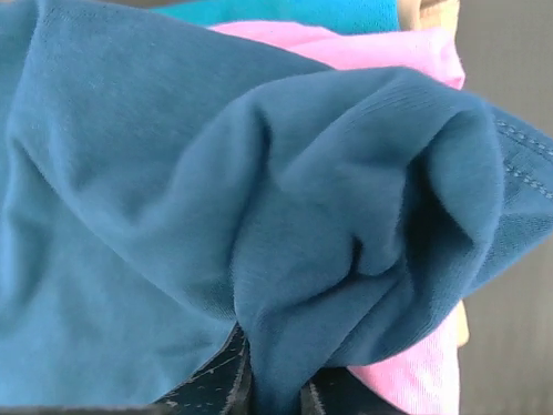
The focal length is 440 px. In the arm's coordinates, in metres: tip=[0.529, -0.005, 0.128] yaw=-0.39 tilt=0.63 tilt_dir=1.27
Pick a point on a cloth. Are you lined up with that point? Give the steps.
Cloth: pixel (126, 212)
Where the gripper would land, going straight down: (279, 324)
Offset right in the picture ≈ -0.047 m
Offset up in the picture ≈ 0.039 m
Picture right, in the arm's axes = (cos(yaw), sin(yaw)) = (cos(-0.39), sin(-0.39)) = (0.925, -0.380)
Picture up, in the arm's axes = (-sin(yaw), cos(yaw)) = (0.380, 0.925)
Move = offset right × picture right + offset up × picture up = -0.047 × (0.925, -0.380) + 0.039 × (0.380, 0.925) = (-0.029, 0.054) m
Target = tip + move = (0.529, -0.005) + (-0.029, 0.054) = (0.500, 0.049) m
Distance to move = √((-0.029)² + 0.054²) = 0.061 m
Lined up (within 0.02 m)? 0.061 ≥ 0.02, so no
